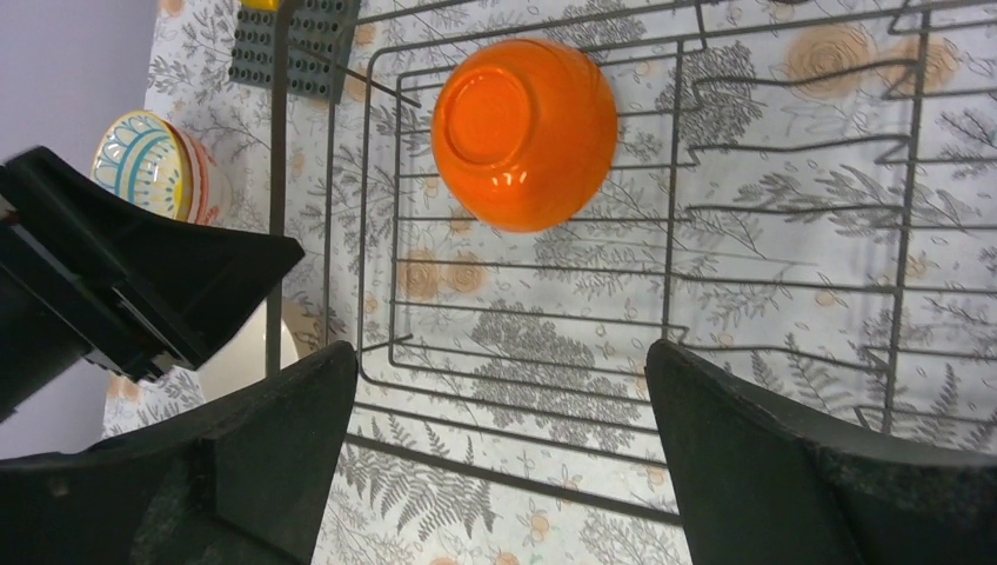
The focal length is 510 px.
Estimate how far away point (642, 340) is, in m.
0.319
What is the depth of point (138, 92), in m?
0.556
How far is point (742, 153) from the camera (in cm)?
29.0
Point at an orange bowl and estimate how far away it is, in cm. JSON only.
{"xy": [524, 114], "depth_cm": 26.3}
